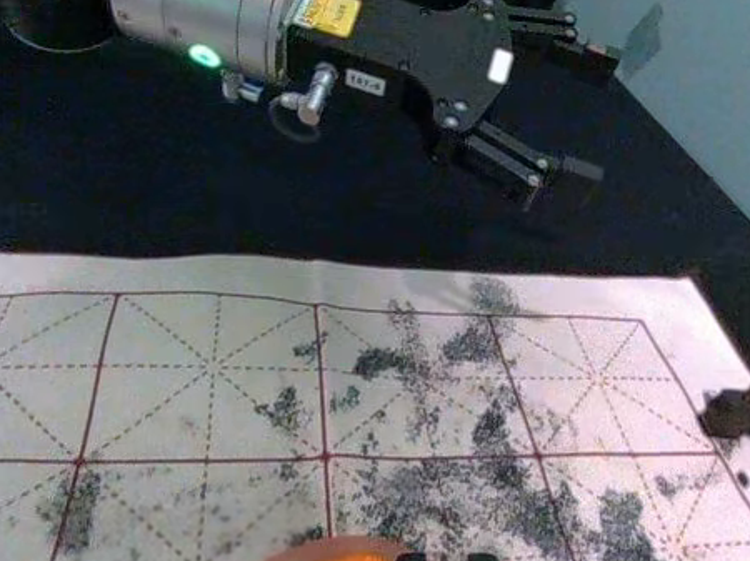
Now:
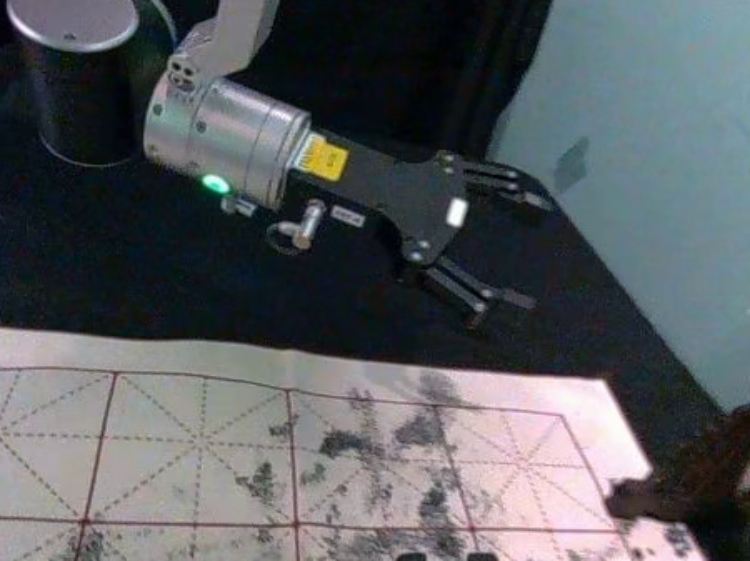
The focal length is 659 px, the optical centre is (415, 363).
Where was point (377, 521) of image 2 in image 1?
[423, 450]
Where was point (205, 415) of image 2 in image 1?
[219, 336]
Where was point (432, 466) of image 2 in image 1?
[487, 385]
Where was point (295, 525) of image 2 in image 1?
[325, 457]
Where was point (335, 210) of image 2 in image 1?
[350, 75]
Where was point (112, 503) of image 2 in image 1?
[112, 439]
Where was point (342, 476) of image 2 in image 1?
[380, 400]
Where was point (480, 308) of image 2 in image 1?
[535, 182]
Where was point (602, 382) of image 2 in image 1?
[689, 280]
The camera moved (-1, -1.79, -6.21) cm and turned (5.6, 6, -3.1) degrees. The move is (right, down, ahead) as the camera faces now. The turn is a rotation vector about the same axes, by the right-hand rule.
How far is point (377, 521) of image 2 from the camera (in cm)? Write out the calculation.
Same point in image 1: (423, 450)
Lens distortion: small
Corrected for the turn = (423, 450) rotated by (-5.6, -6, 3.1) degrees = (347, 516)
Parallax in x = 347 − 377 = -30 px
Pixels from centre = 347 − 415 = -68 px
Depth = (focal length × move right − pixels from centre × move ahead) ÷ parallax = (659 × (-1) − (-68) × (-6.21)) ÷ (-30) = (-659 − 422.28) ÷ (-30) = -1081.28 ÷ (-30) = 36.0 cm
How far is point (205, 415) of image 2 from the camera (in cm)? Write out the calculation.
Same point in image 1: (219, 336)
Lens distortion: small
Corrected for the turn = (219, 336) rotated by (-5.6, -6, 3.1) degrees = (141, 388)
Parallax in x = 141 − 205 = -64 px
Pixels from centre = 141 − 415 = -274 px
Depth = (focal length × move right − pixels from centre × move ahead) ÷ parallax = (659 × (-1) − (-274) × (-6.21)) ÷ (-64) = (-659 − 1701.54) ÷ (-64) = -2360.54 ÷ (-64) = 36.9 cm
